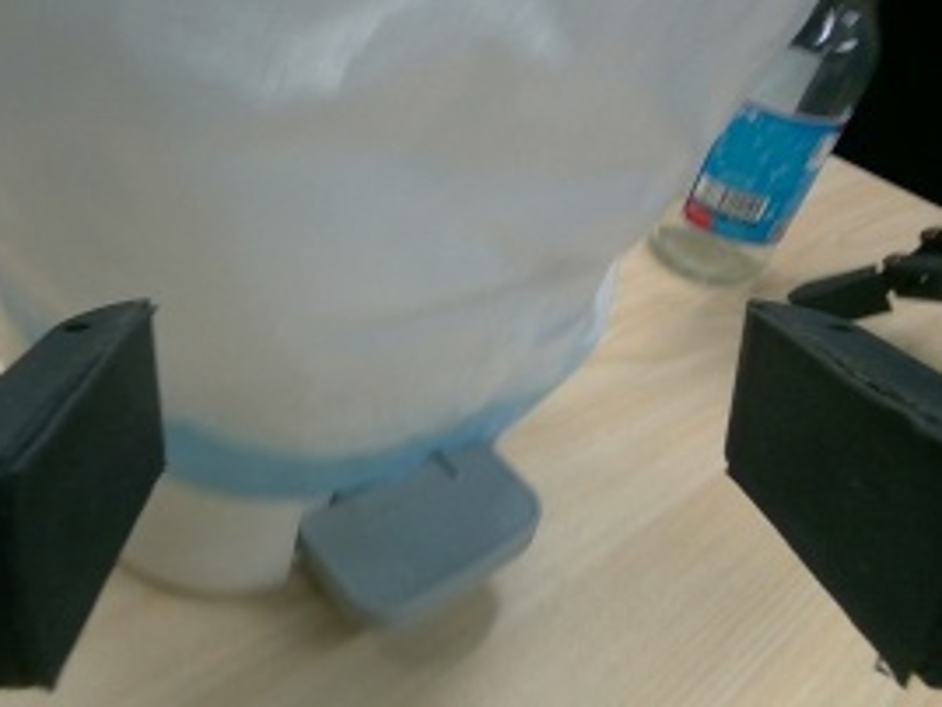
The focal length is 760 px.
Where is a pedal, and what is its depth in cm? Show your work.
Pixel: (418, 530)
Opposite edges: (395, 480), (451, 592)
Size in the image = √((451 - 395)² + (592 - 480)²) = 125 px
Actual size ≈ 3.6 cm
Depth = focal length · actual size / size in the image = 760 · 3.6 / 125 = 21.9 cm
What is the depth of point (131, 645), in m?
0.208
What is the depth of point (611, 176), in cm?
14.8
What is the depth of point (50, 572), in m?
0.067
